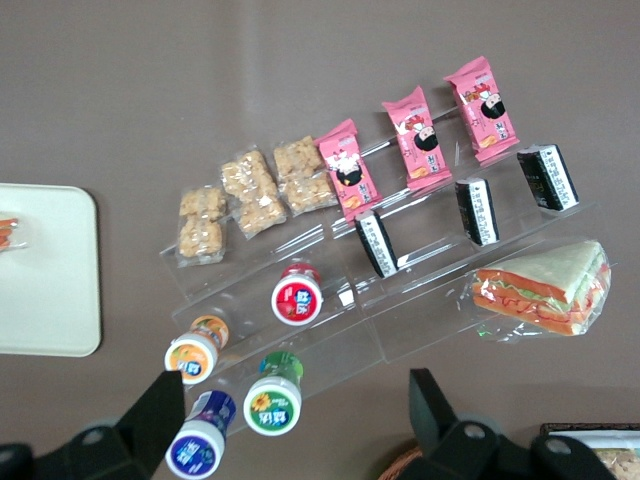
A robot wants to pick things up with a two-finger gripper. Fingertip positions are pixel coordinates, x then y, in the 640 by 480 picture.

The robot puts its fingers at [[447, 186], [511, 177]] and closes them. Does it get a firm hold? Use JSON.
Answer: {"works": false, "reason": "misses"}

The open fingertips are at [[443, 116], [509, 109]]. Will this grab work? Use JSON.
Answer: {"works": true}

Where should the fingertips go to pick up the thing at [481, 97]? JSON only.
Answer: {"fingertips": [[446, 128], [508, 106]]}

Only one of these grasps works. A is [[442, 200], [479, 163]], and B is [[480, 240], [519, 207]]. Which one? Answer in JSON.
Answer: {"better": "A", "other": "finger_hits_object"}

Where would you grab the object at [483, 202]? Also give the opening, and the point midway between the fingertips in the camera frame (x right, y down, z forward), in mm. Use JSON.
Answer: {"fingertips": [[443, 216], [501, 200]], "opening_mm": 71, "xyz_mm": [176, -38, 458]}

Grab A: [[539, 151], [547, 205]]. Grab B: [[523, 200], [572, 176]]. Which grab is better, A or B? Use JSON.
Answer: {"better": "B", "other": "too_narrow"}

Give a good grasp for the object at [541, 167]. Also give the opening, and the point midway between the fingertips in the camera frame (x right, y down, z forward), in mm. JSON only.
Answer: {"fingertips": [[518, 197], [571, 162]], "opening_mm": 73, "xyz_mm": [260, -71, 452]}

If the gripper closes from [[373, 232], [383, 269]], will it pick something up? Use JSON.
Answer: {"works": false, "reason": "too_narrow"}

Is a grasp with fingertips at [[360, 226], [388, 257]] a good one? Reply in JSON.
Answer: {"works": false, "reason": "too_narrow"}

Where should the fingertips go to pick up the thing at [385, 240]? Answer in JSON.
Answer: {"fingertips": [[355, 250], [394, 233]]}

